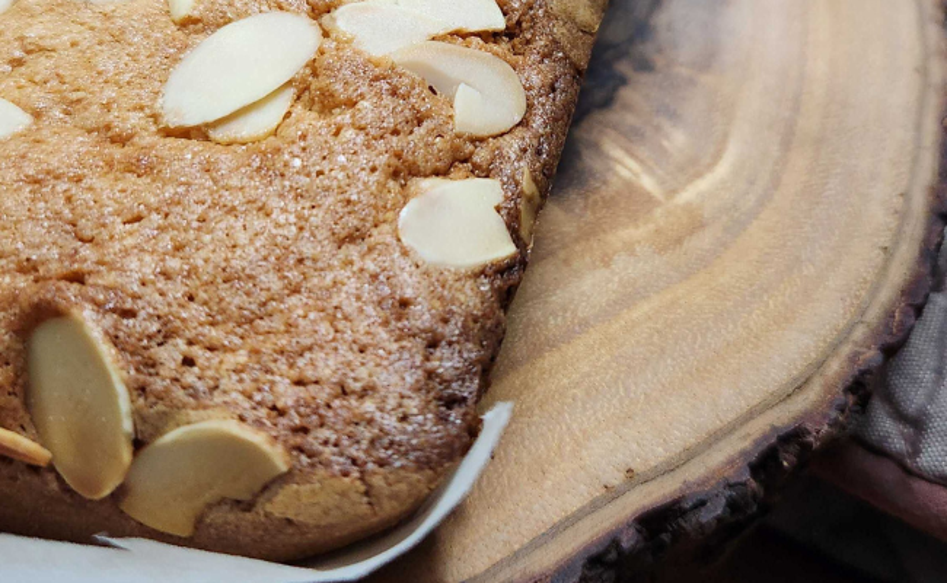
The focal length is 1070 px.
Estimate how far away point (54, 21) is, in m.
0.145
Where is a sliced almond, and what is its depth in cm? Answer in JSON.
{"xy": [79, 404], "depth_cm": 12.2}
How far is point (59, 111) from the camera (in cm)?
13.7
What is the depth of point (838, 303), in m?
0.146
